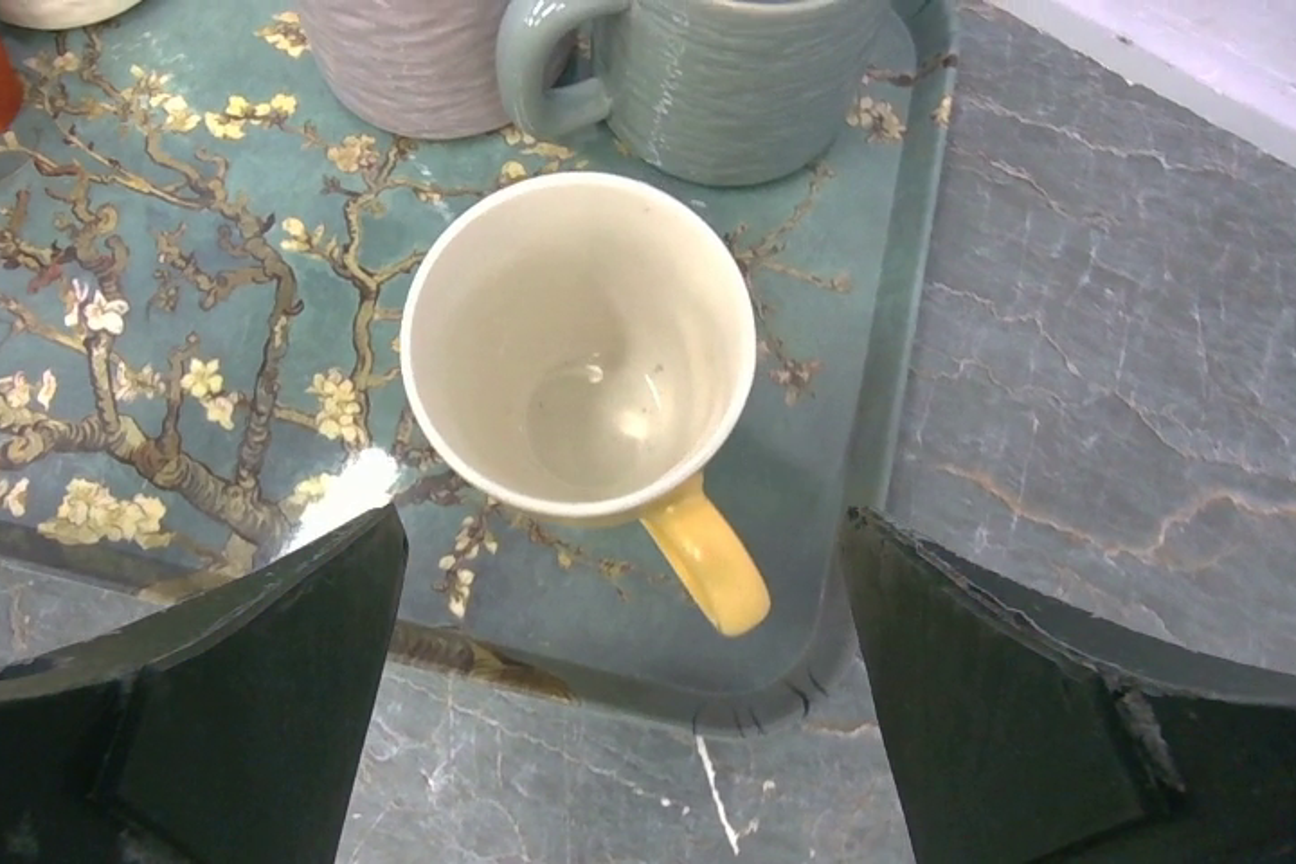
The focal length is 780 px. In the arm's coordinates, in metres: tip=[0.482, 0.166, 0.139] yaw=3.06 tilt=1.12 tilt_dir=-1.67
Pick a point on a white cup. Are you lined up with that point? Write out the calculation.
White cup: at (576, 332)
Spot straight below the gripper: (614, 565)
Offset right in the image ~ -0.012 m
Offset up in the image ~ 0.071 m
Image right, in the arm's axes = (cos(yaw), sin(yaw)) = (cos(3.06), sin(3.06)) = (-0.997, 0.082)
Image up, in the arm's axes = (-sin(yaw), cos(yaw)) = (-0.082, -0.997)
Move = offset right * image right + offset up * image up = -0.012 * (-0.997, 0.082) + 0.071 * (-0.082, -0.997) = (0.006, -0.072) m
New position = tip + move = (0.482, 0.166) + (0.006, -0.072) = (0.488, 0.094) m
Length of the move = sqrt(0.006**2 + (-0.072)**2) = 0.072 m
Lined up (within 0.02 m)? 0.072 >= 0.02, so no
